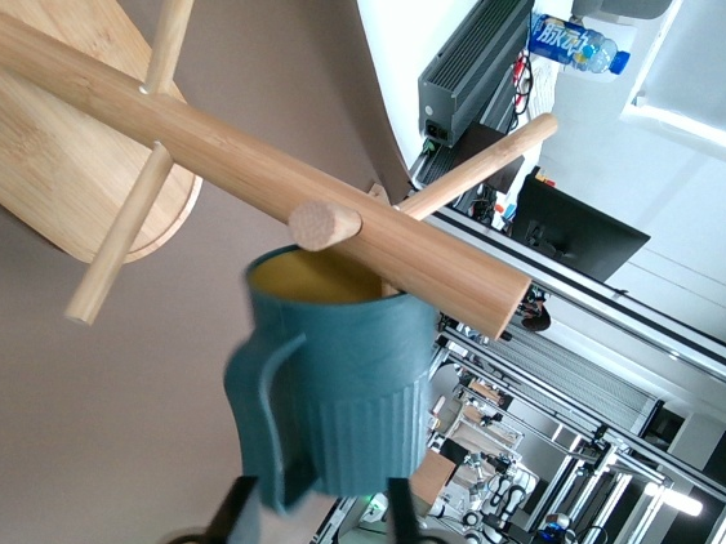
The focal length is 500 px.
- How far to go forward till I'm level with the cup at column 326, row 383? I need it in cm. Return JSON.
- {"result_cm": 1.6}
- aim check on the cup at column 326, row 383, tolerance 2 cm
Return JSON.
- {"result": false}
